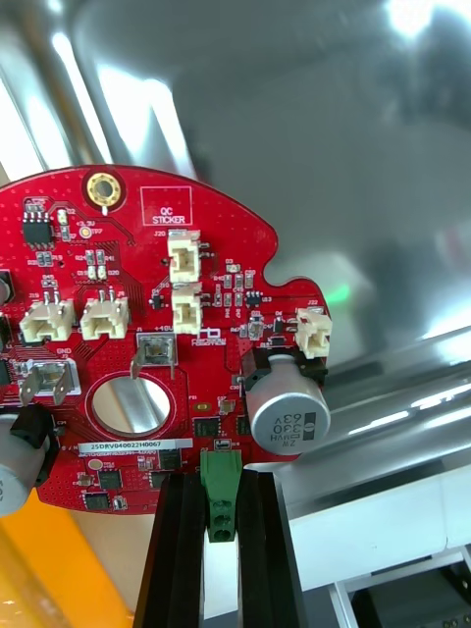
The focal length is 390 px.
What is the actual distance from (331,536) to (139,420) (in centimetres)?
14.4

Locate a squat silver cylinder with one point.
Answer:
[288,419]

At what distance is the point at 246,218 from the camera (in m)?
0.083

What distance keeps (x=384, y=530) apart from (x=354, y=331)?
5.65 inches

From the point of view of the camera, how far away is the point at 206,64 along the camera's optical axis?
14.4 centimetres

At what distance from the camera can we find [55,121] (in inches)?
5.73

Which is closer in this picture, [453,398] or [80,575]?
[453,398]

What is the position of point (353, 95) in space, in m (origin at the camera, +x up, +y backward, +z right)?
(0.083, -0.151, 0.051)

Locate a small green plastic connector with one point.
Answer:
(221,503)

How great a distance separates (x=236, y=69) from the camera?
14.5 cm

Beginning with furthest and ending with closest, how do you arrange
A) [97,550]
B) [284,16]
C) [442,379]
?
[97,550], [442,379], [284,16]

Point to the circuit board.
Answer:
(127, 294)

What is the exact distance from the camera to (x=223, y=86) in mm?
147

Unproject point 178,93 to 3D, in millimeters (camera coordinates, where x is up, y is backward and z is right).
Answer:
(81, -146, -18)

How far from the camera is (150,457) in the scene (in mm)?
106

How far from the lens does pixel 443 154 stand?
0.532ft

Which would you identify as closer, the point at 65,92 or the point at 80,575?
the point at 65,92

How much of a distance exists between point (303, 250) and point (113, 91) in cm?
9.9

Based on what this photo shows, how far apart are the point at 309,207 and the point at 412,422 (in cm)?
13.2

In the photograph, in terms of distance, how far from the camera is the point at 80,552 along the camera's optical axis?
22.2 centimetres
